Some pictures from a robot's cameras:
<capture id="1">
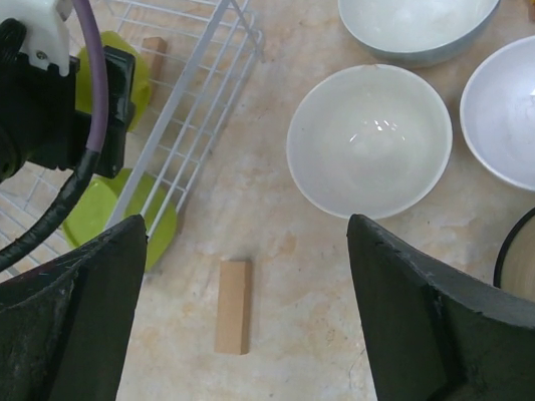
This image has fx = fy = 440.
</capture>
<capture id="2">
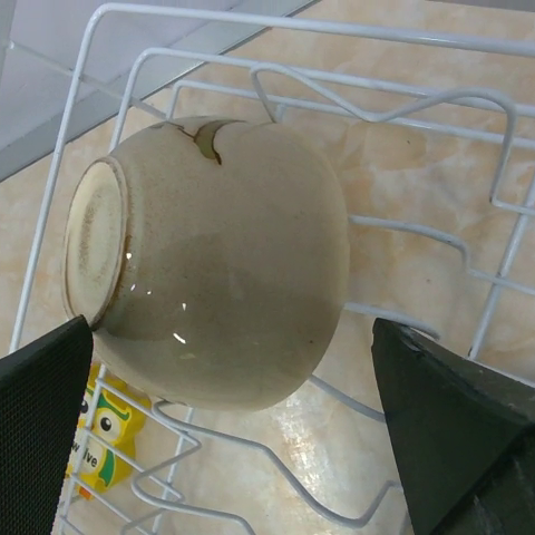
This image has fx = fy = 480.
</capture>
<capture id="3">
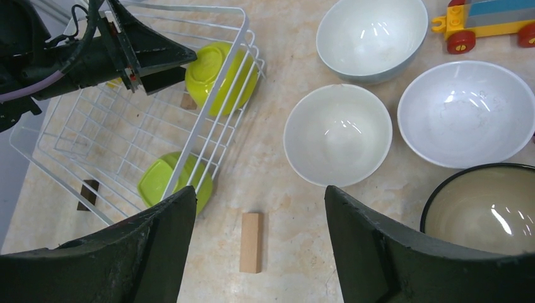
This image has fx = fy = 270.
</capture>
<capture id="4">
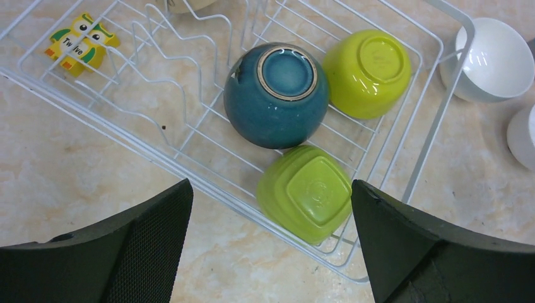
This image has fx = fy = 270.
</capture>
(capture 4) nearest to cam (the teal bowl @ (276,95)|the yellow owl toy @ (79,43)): The teal bowl
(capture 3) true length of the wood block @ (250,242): 3 inches
